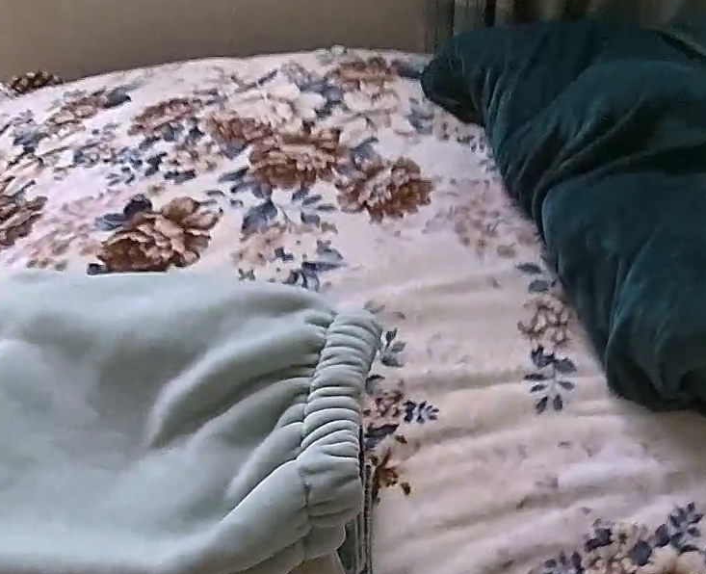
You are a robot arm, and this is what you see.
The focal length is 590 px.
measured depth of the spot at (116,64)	1426 mm
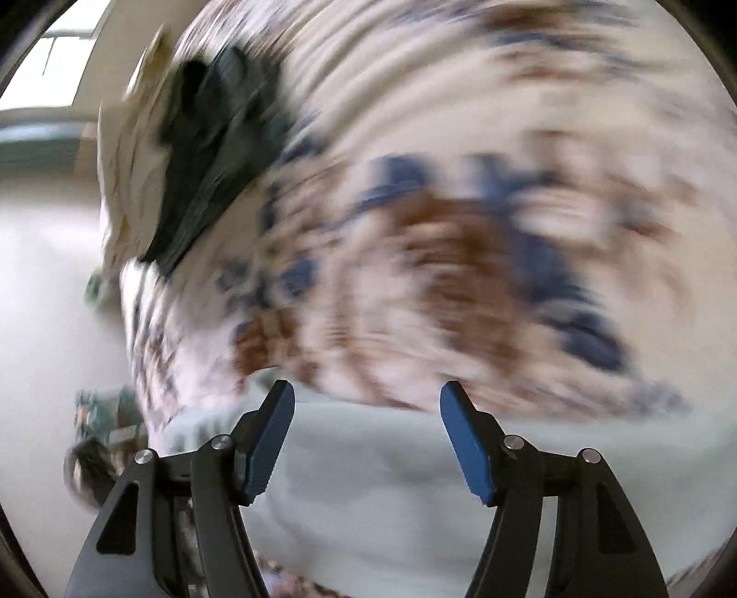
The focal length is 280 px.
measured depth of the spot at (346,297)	201 mm
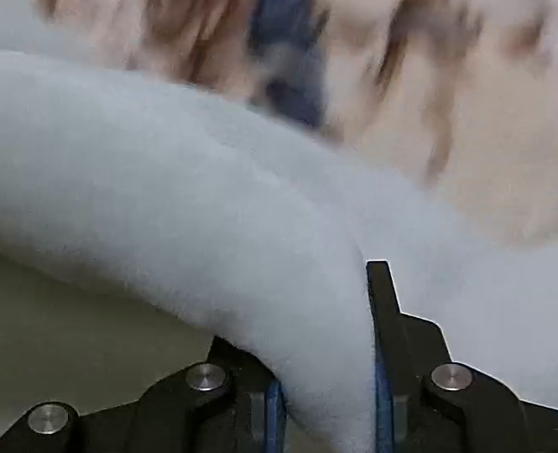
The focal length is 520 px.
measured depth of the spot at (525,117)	185 mm
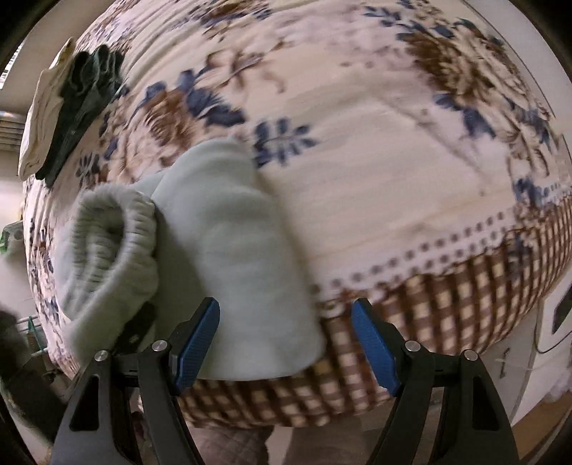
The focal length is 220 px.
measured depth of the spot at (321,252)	195 mm
